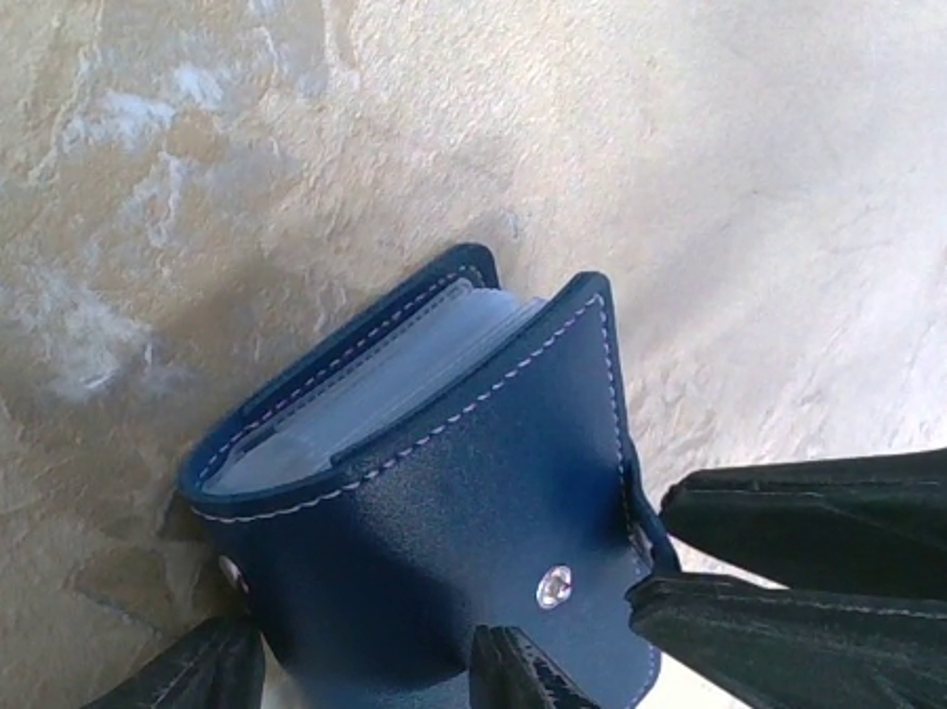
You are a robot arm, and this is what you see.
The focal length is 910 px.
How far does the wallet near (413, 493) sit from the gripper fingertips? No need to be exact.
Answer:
0.03 m.
